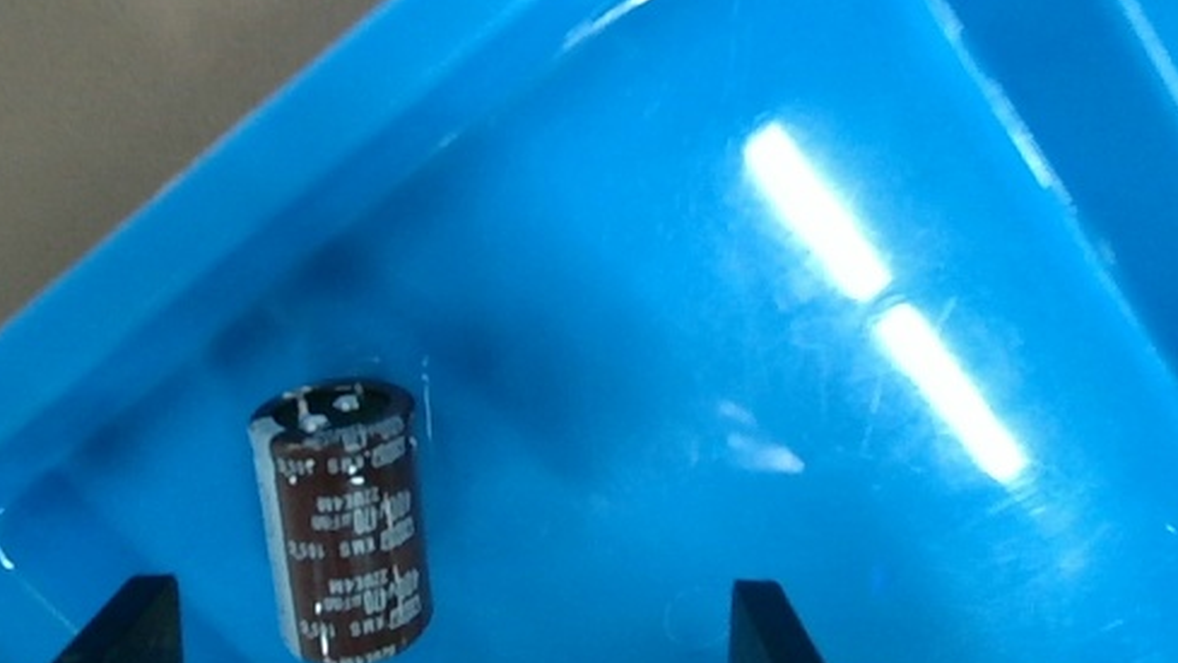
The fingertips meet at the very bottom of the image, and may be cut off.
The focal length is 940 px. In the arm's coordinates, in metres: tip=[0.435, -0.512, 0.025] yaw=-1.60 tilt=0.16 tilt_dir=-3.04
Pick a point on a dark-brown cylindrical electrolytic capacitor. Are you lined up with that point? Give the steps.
Dark-brown cylindrical electrolytic capacitor: at (331, 439)
Spot straight below the gripper: (460, 541)
Gap right in the picture ≈ -0.021 m
Gap up in the picture ≈ 0.035 m
Picture right, in the arm's axes = (cos(yaw), sin(yaw)) = (cos(-1.60), sin(-1.60)) = (-0.029, -1.000)
Picture up, in the arm's axes = (-sin(yaw), cos(yaw)) = (1.000, -0.029)
Move = gap right × picture right + gap up × picture up = -0.021 × (-0.029, -1.000) + 0.035 × (1.000, -0.029) = (0.036, 0.020) m
Target = tip + move = (0.435, -0.512) + (0.036, 0.020) = (0.471, -0.492) m
Distance to move = √(0.036² + 0.020²) = 0.041 m
Lined up (within 0.02 m)? 0.041 ≥ 0.02, so no
